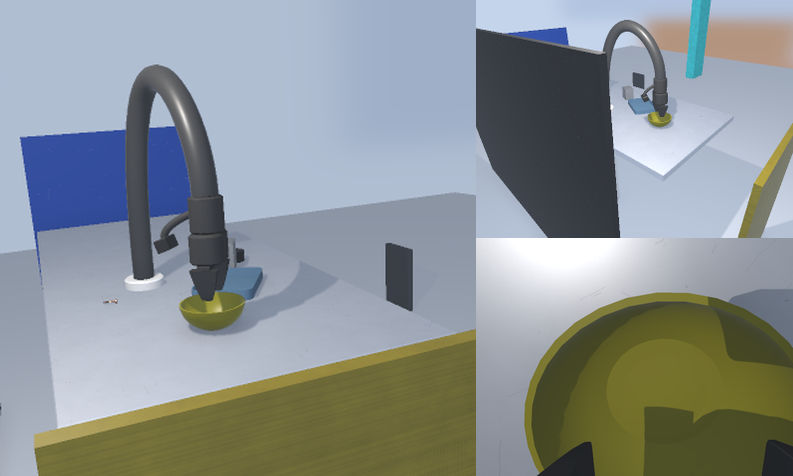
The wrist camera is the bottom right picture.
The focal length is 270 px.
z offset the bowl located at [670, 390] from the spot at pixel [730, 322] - 0.04 metres
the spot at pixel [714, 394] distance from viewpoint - 0.15 metres
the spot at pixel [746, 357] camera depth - 0.13 metres
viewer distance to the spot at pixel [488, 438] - 0.17 metres
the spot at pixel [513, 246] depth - 0.13 metres
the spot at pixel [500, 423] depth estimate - 0.17 metres
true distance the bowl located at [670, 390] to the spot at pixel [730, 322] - 0.05 metres
